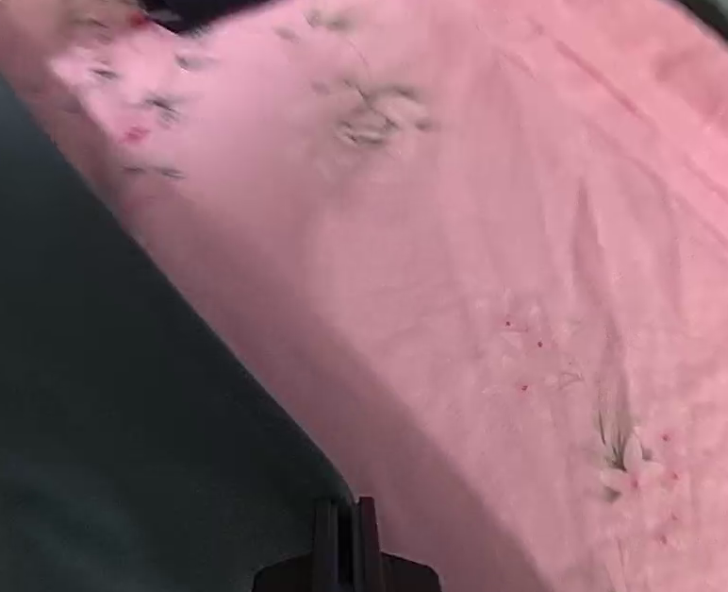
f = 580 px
Q: What is the depth value of point x=658, y=433?
A: About 197 millimeters.
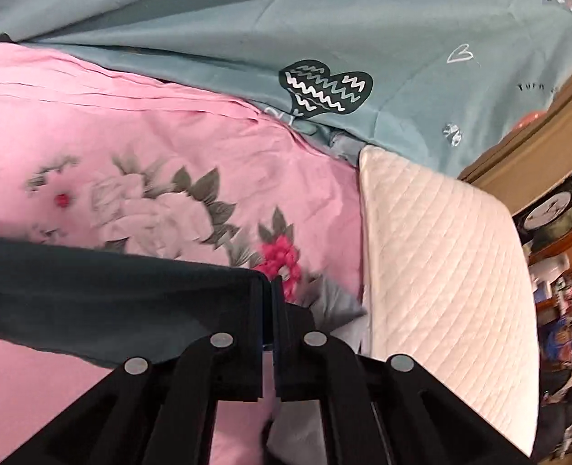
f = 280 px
Q: What is the depth value of point x=401, y=132?
A: About 405 millimeters.
